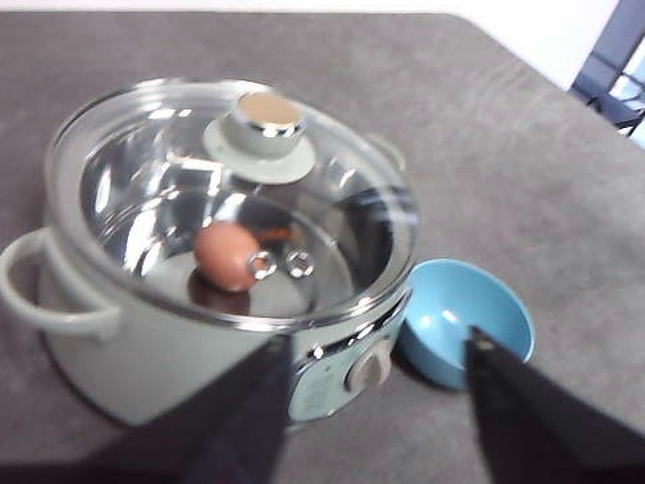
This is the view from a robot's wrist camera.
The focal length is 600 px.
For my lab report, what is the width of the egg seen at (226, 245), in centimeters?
3.9

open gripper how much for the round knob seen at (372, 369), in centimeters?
3.7

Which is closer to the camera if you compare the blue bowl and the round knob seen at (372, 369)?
round knob

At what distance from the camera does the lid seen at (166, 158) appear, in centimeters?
43.0

